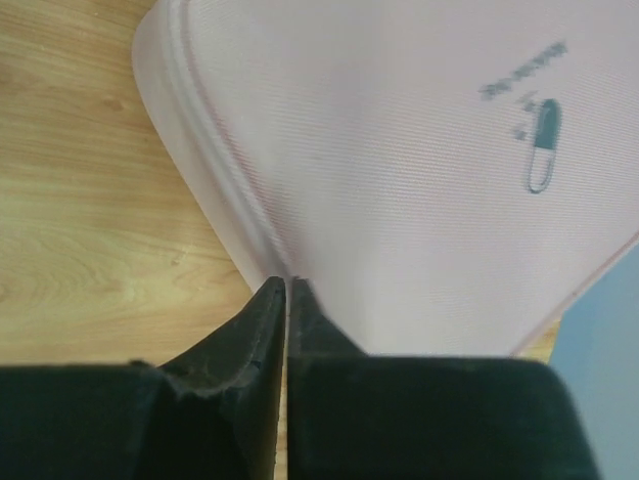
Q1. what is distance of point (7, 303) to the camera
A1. It's about 7.9 inches away.

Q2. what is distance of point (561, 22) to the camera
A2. It's about 8.1 inches away.

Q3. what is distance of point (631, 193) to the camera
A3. It's about 9.6 inches away.

